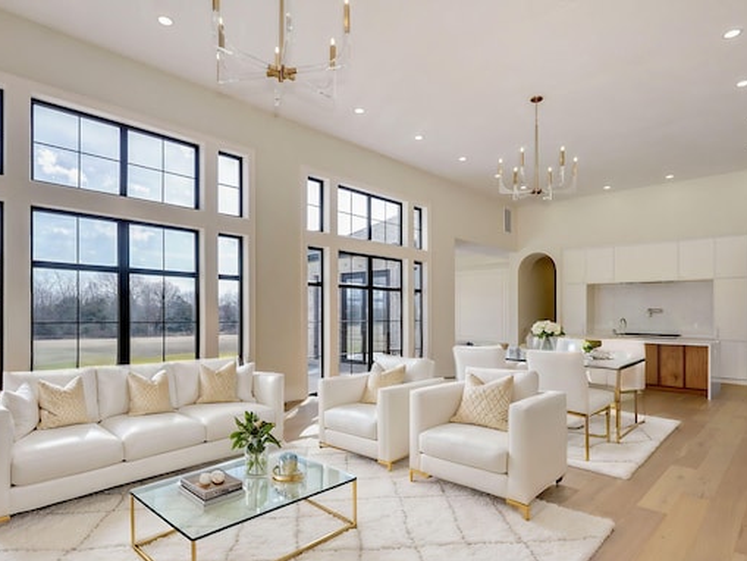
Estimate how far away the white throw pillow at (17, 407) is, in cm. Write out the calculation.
Opposite edges: (4, 390), (22, 437)
Physical span ≈ 34.0 cm
Span in pixels = √((22 - 4)² + (437 - 390)²) = 50 px
Focal length ≈ 460 px
Depth = focal length · physical span / span in pixels = 460 · 34.0 / 50 = 312.8 cm
